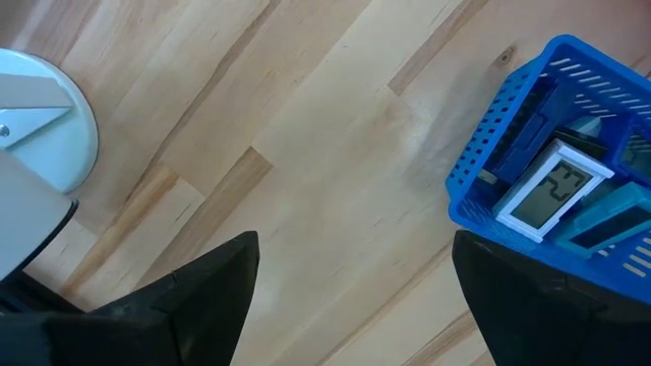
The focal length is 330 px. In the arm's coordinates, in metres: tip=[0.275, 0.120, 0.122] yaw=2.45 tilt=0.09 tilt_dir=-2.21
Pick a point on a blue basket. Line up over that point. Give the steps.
Blue basket: pixel (606, 84)
Where the gripper would land: (343, 165)
Gap right in the image ≈ 0.147 m
Gap up in the image ≈ 0.054 m
Image right, in the arm's axes = (cos(yaw), sin(yaw)) = (cos(2.45), sin(2.45)) = (-0.770, 0.638)
Image up, in the arm's axes = (-sin(yaw), cos(yaw)) = (-0.638, -0.770)
Move = gap right · image right + gap up · image up = 0.147 · (-0.770, 0.638) + 0.054 · (-0.638, -0.770) = (-0.148, 0.052) m
Target = tip + move = (0.275, 0.120) + (-0.148, 0.052) = (0.127, 0.172) m
Length of the move = √((-0.148)² + 0.052²) = 0.157 m
Lined up to begin with (within 0.02 m)? 0.157 ≥ 0.02, so no
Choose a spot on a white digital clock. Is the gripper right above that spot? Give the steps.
White digital clock: pixel (564, 174)
Where the gripper would land: (343, 165)
Gap right in the image ≈ 0.135 m
Gap up in the image ≈ 0.001 m
Image right, in the arm's axes = (cos(yaw), sin(yaw)) = (cos(2.45), sin(2.45)) = (-0.770, 0.638)
Image up, in the arm's axes = (-sin(yaw), cos(yaw)) = (-0.638, -0.770)
Move = gap right · image right + gap up · image up = 0.135 · (-0.770, 0.638) + 0.001 · (-0.638, -0.770) = (-0.105, 0.085) m
Target = tip + move = (0.275, 0.120) + (-0.105, 0.085) = (0.170, 0.205) m
Length of the move = √((-0.105)² + 0.085²) = 0.135 m
Lined up (within 0.02 m)? 0.135 ≥ 0.02, so no
